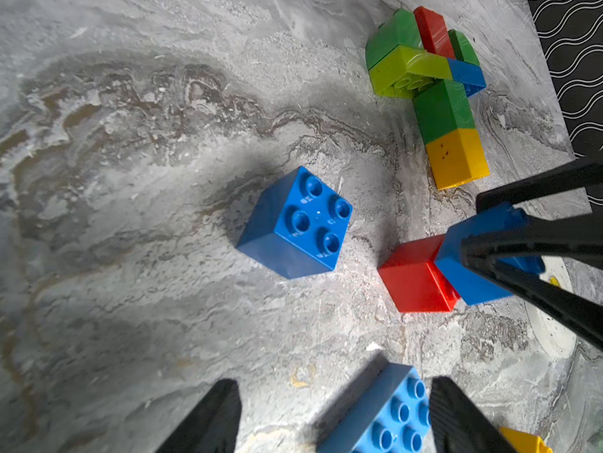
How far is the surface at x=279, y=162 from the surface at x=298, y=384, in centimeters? Around 10.6 cm, point to point.
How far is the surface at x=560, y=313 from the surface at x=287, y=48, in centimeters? Around 19.6 cm, point to point.
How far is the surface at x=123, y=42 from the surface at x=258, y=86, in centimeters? Around 6.2 cm, point to point.
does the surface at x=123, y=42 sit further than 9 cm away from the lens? yep
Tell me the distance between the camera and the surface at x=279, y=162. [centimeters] Looks like 17.4 cm.
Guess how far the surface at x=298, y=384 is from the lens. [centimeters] It's 15.5 cm away.
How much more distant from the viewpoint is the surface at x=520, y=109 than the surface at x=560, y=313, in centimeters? by 28.2 cm
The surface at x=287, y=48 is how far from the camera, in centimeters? Depth: 19.4 cm.
